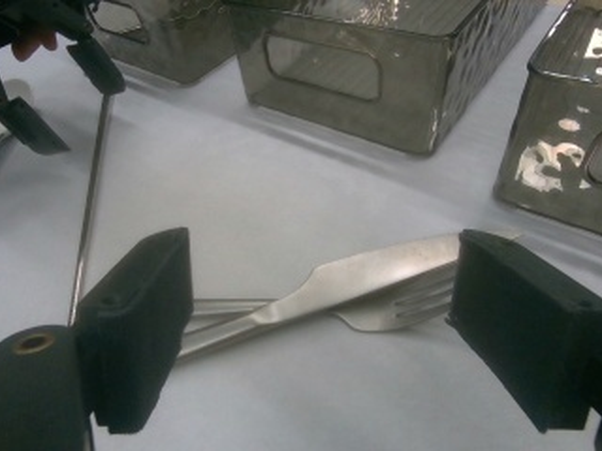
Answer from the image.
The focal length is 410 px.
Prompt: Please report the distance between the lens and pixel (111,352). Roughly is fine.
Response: approximately 7 cm

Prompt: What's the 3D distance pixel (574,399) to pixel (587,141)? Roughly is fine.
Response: approximately 14 cm

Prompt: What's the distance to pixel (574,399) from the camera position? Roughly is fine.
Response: approximately 7 cm

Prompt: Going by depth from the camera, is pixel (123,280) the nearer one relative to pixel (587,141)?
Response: yep

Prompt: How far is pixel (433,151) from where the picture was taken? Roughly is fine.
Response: approximately 25 cm

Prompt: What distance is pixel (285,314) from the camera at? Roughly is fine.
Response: approximately 19 cm

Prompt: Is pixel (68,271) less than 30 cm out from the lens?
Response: yep

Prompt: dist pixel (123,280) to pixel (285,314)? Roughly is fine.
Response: approximately 12 cm

